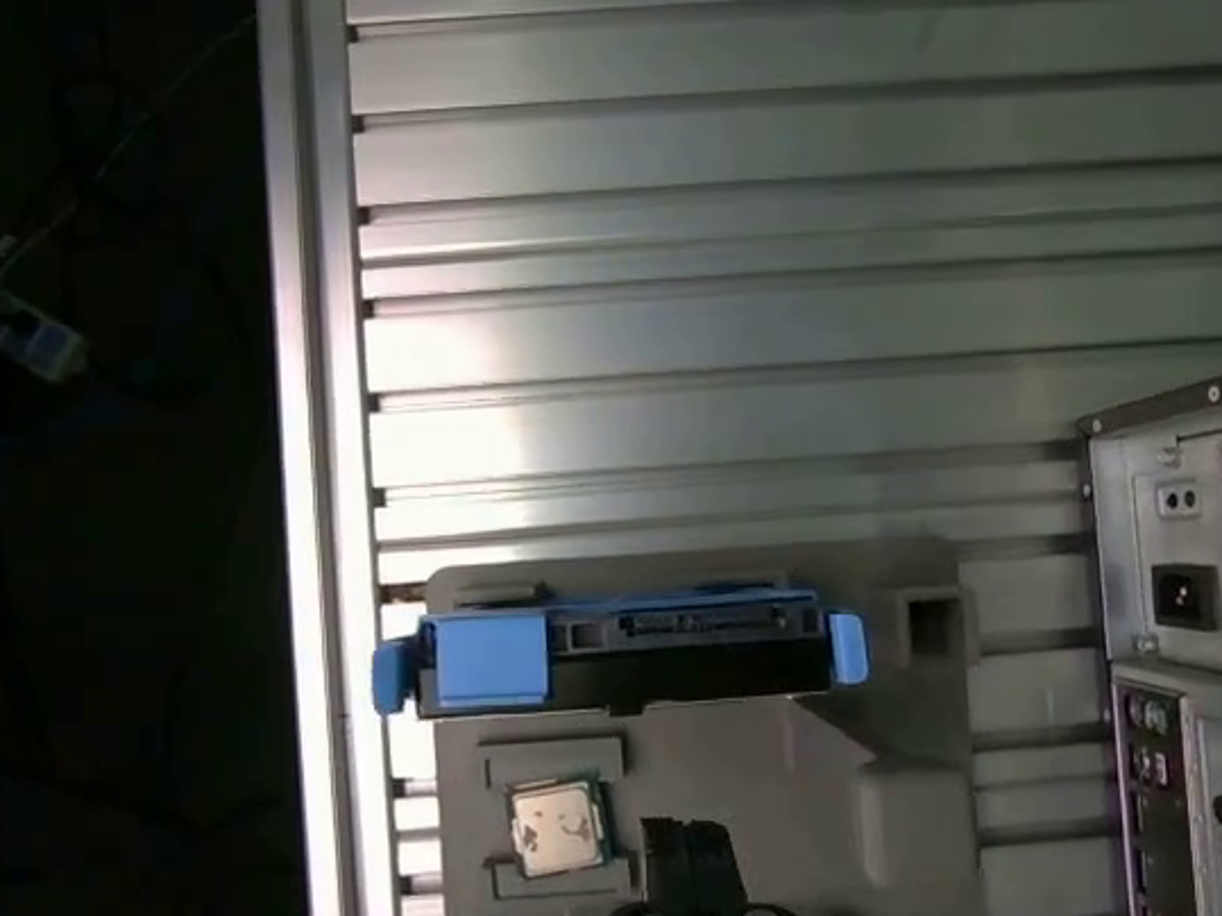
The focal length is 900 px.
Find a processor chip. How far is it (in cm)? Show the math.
Position in the image: (561, 835)
Edge pixels: (551, 783), (564, 872)
Size in the image = sqrt((564 - 551)^2 + (872 - 783)^2) = 90 px
True size ≈ 3.6 cm
Depth = focal length * true size / size in the image = 900 * 3.6 / 90 = 36.0 cm
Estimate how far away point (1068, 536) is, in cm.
37.7
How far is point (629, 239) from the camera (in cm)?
37.8
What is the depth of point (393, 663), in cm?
20.5
